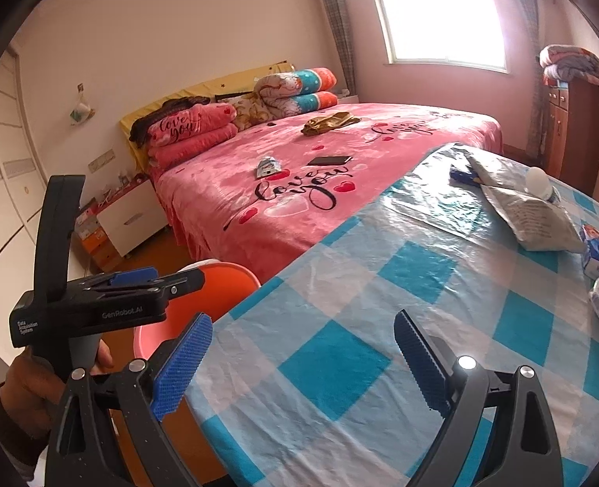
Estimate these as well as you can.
1. From where the camera sits, does pixel (298, 202) lie nearer than the checked tablecloth near (401, 286)? (yes/no)
no
2. Pixel (377, 144) and pixel (226, 332): which one is nearer to the camera? Reply in plain English.
Pixel (226, 332), I think.
3. does pixel (237, 182) sit further than 20 inches away from the lens
(yes/no)
yes
